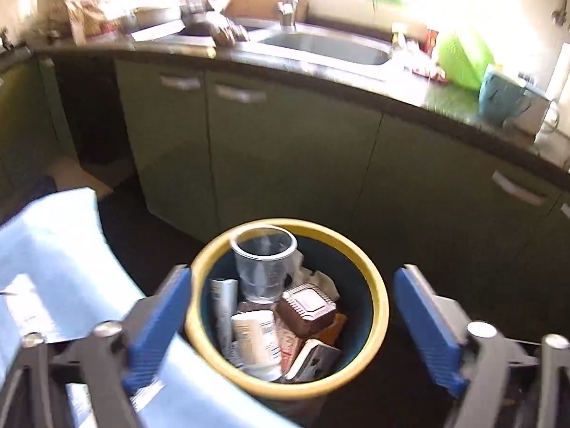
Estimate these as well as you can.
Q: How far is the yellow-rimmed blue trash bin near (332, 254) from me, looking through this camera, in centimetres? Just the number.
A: 39.0
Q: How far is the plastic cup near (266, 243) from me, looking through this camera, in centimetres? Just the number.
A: 39.3
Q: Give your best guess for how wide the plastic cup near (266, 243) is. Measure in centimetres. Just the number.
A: 6.8
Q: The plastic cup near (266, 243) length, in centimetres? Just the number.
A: 10.2
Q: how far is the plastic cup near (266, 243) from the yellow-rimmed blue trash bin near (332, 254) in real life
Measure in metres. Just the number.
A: 0.091
